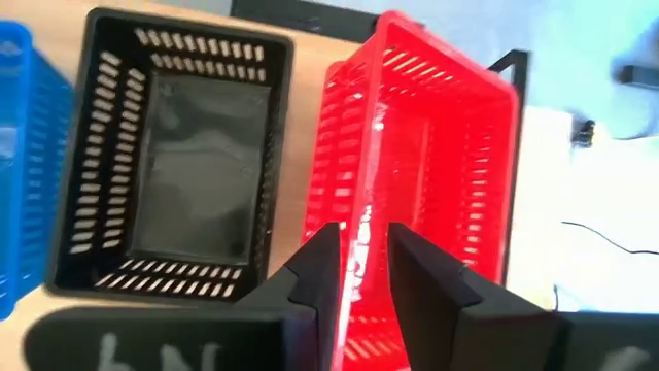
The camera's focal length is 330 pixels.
<question>Estimate how far the red basket near <422, 164> lies from pixel <577, 72> in the physical scene. (in cm) A rough figure will do.</question>
<answer>147</answer>
<question>Which of pixel <447, 164> or pixel <577, 72> is the shorter distance from the camera?</question>
<answer>pixel <447, 164></answer>
<question>Please tell me the depth of the black basket near <169, 155> as seen from the camera. (in cm) A rough figure will do.</question>
<answer>23</answer>
<question>Camera distance of pixel <168, 128>, in cm? A rough figure will do.</question>
<answer>24</answer>
